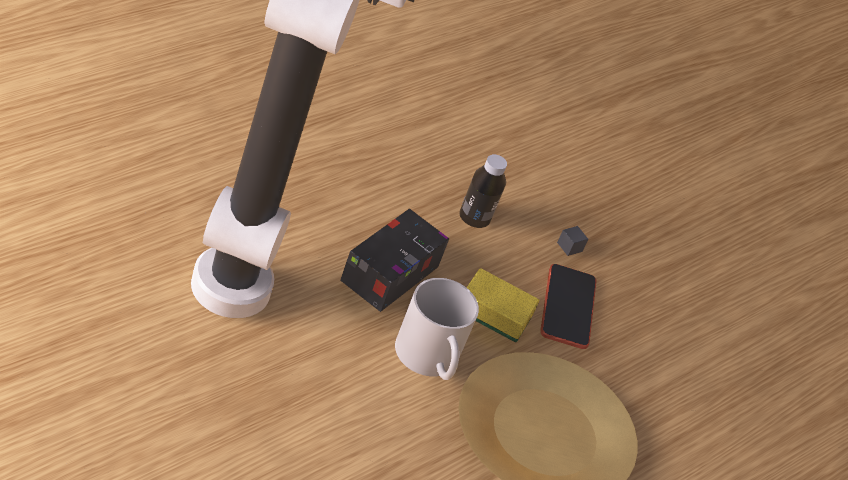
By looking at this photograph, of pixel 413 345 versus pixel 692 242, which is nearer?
pixel 413 345

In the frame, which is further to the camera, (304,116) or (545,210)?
(545,210)

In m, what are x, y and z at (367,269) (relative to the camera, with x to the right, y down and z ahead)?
(-0.076, 0.040, 2.197)

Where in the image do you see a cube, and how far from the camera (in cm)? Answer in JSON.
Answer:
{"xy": [572, 240], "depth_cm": 238.4}

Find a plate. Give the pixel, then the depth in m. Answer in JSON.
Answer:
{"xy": [546, 421], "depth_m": 2.158}

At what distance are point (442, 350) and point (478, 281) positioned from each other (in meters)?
0.165

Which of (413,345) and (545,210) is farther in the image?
(545,210)

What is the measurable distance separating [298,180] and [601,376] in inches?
20.54

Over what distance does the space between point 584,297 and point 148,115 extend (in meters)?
0.688

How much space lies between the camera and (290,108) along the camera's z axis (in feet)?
6.386

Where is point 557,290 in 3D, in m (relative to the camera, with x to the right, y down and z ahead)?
(0.192, 0.073, 2.332)

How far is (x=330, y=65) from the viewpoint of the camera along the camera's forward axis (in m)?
2.563

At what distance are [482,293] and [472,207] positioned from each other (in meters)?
0.174

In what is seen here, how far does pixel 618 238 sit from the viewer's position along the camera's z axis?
2.458 m

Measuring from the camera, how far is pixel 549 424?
215.6 centimetres

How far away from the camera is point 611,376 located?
2.253 m

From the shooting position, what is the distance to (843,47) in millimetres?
2994

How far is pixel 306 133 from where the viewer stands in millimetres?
2436

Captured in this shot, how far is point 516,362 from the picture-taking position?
220.2 centimetres
